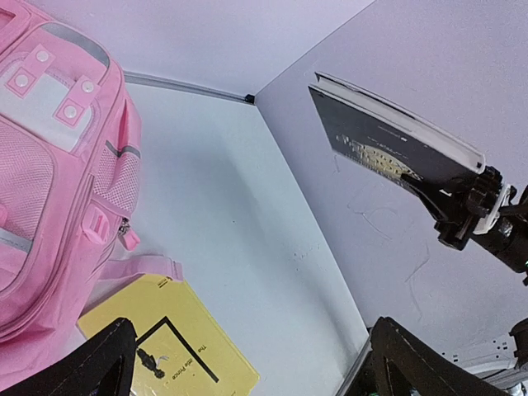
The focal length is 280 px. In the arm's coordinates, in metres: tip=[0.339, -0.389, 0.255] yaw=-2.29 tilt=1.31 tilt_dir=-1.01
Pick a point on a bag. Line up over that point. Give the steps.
Bag: pixel (70, 156)
Where the gripper would land: (87, 355)
Gap right in the picture ≈ -0.096 m
Gap up in the picture ≈ 0.150 m
Picture right, in the arm's axes = (cos(yaw), sin(yaw)) = (cos(-2.29), sin(-2.29)) = (-0.659, -0.752)
Picture up, in the arm's axes = (-sin(yaw), cos(yaw)) = (0.752, -0.659)
Move = gap right * picture right + gap up * picture up = -0.096 * (-0.659, -0.752) + 0.150 * (0.752, -0.659) = (0.176, -0.027) m
Goal = tip + move = (0.339, -0.389) + (0.176, -0.027) = (0.515, -0.416) m
Distance to move = sqrt(0.176^2 + (-0.027)^2) = 0.178 m
Lined up to begin with (within 0.02 m)? 0.178 >= 0.02, so no
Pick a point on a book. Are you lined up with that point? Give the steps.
Book: pixel (186, 355)
Where the gripper would land: (87, 355)
Gap right in the picture ≈ 0.112 m
Gap up in the picture ≈ 0.028 m
Picture right, in the arm's axes = (cos(yaw), sin(yaw)) = (cos(-2.29), sin(-2.29)) = (-0.659, -0.752)
Picture up, in the arm's axes = (-sin(yaw), cos(yaw)) = (0.752, -0.659)
Move = gap right * picture right + gap up * picture up = 0.112 * (-0.659, -0.752) + 0.028 * (0.752, -0.659) = (-0.053, -0.103) m
Goal = tip + move = (0.339, -0.389) + (-0.053, -0.103) = (0.286, -0.492) m
Distance to move = sqrt((-0.053)^2 + (-0.103)^2) = 0.116 m
Lined up (within 0.02 m)? 0.116 >= 0.02, so no
